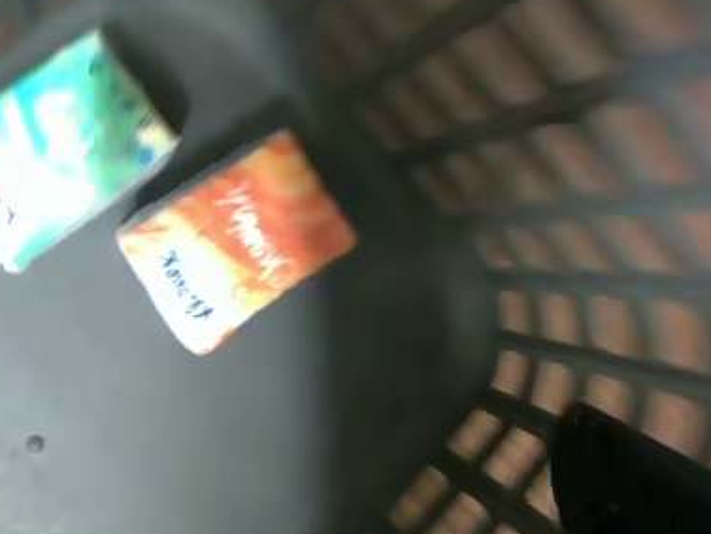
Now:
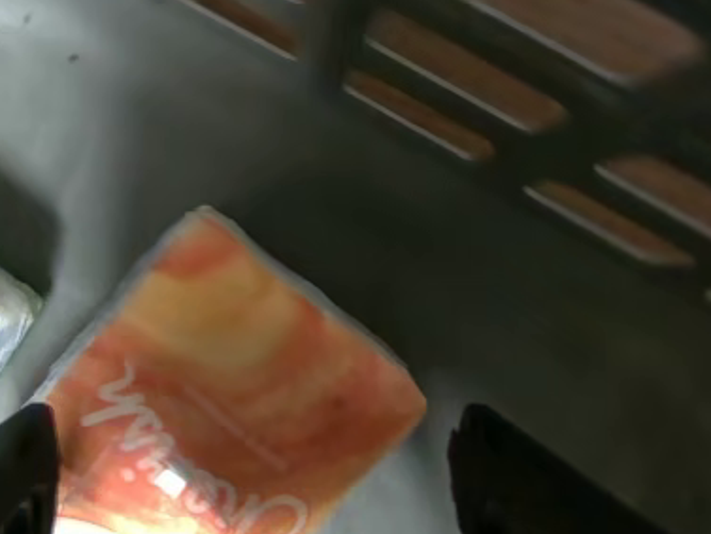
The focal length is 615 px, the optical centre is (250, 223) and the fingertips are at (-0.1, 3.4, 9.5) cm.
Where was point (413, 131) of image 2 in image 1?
[373, 130]
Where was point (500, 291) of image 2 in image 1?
[384, 216]
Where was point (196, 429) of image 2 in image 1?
[266, 218]
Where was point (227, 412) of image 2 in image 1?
[279, 215]
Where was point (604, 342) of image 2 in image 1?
[420, 251]
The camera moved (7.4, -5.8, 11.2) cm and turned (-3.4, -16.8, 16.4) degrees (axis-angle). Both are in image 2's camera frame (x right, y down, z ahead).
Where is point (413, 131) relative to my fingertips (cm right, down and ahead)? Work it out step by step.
In image 1: (373, 130)
Lens distortion: small
Without the rotation = (373, 130) rotated by (3.4, 16.8, -16.4) degrees = (536, 18)
Disparity in x = 536 - 413 = 123 px
Pixels from centre = 536 - 250 = 286 px
Depth = (focal length × move right - pixels from centre × move ahead) / disparity = (615 × 7.4 - 286 × 11.2) / 123 = (4551 - 3203.2) / 123 = 1347.8 / 123 = 11.0 cm
Right of the camera = (x - centre x) × depth / focal length = (413 - 250) × 11.0 / 615 = 2.9 cm
Down from the camera = (y - centre y) × depth / focal length = (131 - 223) × 11.0 / 615 = -1.6 cm
From the fingertips = (right, down, depth) - fingertips = (2.9, -1.6, 11.0) - (-0.1, 3.4, 9.5) = (3.0, -5.0, 1.5) cm
Between the fingers? no
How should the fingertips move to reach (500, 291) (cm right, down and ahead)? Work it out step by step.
In image 1: (384, 216)
Lens distortion: small
Without the rotation = (384, 216) rotated by (3.4, 16.8, -16.4) degrees = (576, 107)
Disparity in y = 107 - 291 = -184 px
Pixels from centre = 107 - 223 = -116 px
Depth = (focal length × move down - pixels from centre × move ahead) / disparity = (615 × (-5.8) - (-116) × 11.2) / (-184) = (-3567 - (-1299.2)) / (-184) = -2267.8 / (-184) = 12.3 cm
Right of the camera = (x - centre x) × depth / focal length = (500 - 250) × 12.3 / 615 = 5.0 cm
Down from the camera = (y - centre y) × depth / focal length = (291 - 223) × 12.3 / 615 = 1.4 cm
From the fingertips = (right, down, depth) - fingertips = (5.0, 1.4, 12.3) - (-0.1, 3.4, 9.5) = (5.1, -2.0, 2.8) cm
Between the fingers? no
